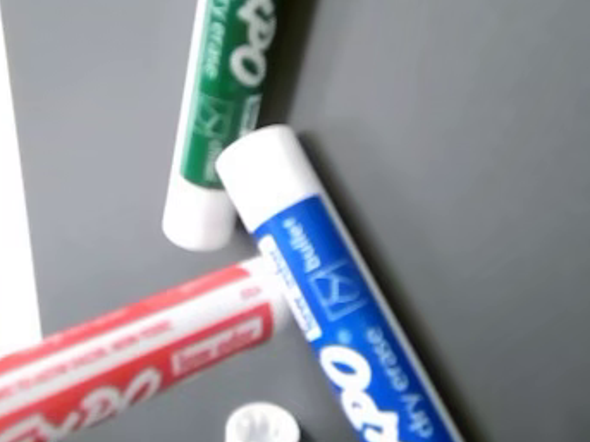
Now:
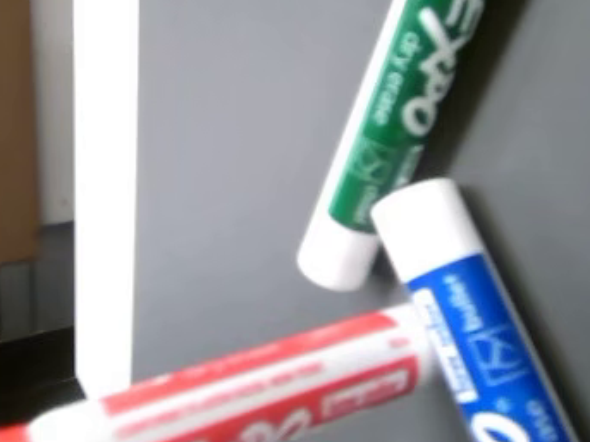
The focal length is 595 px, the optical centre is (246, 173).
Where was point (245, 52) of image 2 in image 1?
[99, 20]
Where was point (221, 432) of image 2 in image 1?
[58, 403]
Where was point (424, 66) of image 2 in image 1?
[242, 13]
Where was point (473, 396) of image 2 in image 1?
[318, 333]
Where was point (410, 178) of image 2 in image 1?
[251, 129]
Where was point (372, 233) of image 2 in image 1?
[222, 188]
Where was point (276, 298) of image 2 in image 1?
[160, 268]
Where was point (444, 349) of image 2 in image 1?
[290, 292]
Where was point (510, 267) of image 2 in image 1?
[348, 206]
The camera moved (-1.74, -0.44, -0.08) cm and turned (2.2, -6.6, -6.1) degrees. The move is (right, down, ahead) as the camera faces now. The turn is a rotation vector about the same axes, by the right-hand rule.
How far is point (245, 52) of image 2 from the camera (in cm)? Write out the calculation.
Same point in image 1: (99, 20)
Lens distortion: small
With the camera's turn undone = (99, 20) rotated by (-2.2, 6.6, 6.1) degrees = (186, 36)
Parallax in x = 186 − 245 = -59 px
Pixels from centre = 186 − 246 = -60 px
Depth = (focal length × move right − pixels from centre × move ahead) ÷ parallax = (595 × (-1.74) − (-60) × (-0.08)) ÷ (-59) = (-1035.3 − 4.8) ÷ (-59) = -1040.1 ÷ (-59) = 17.6 cm
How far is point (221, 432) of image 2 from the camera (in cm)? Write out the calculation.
Same point in image 1: (58, 403)
Lens distortion: small
With the camera's turn undone = (58, 403) rotated by (-2.2, 6.6, 6.1) degrees = (105, 404)
Parallax in x = 105 − 221 = -116 px
Pixels from centre = 105 − 246 = -141 px
Depth = (focal length × move right − pixels from centre × move ahead) ÷ parallax = (595 × (-1.74) − (-141) × (-0.08)) ÷ (-116) = (-1035.3 − 11.28) ÷ (-116) = -1046.58 ÷ (-116) = 9.0 cm
